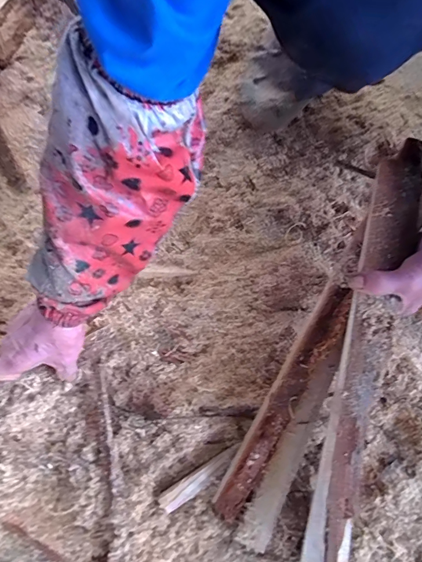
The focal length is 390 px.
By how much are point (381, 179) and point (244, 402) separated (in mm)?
304

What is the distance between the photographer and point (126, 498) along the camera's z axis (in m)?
0.428

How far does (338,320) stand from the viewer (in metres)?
0.424

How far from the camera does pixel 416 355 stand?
478mm

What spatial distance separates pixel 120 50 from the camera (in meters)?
0.240

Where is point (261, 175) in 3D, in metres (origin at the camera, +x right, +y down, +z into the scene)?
(0.073, -0.151, 0.569)

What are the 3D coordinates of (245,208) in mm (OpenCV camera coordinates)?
(50, -102, 557)

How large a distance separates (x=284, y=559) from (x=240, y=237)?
1.324 ft

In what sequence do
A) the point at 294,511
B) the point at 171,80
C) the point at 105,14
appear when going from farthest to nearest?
the point at 294,511 > the point at 171,80 > the point at 105,14

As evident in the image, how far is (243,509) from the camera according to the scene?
1.396ft

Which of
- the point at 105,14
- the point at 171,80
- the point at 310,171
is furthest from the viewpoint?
the point at 310,171

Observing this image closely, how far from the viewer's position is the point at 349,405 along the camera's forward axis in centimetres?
39.5

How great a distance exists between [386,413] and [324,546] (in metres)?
0.172

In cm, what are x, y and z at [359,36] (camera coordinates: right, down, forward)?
(8.7, -14.1, 23.2)

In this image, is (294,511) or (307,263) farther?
(307,263)

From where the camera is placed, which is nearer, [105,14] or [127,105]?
[105,14]

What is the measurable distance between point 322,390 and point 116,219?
0.960 feet

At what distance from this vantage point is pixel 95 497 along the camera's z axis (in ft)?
1.414

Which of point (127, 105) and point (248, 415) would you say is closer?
point (127, 105)

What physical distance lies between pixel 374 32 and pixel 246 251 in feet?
1.088

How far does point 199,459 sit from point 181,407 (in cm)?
6.9

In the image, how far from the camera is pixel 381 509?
422 mm

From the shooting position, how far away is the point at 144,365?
492 mm
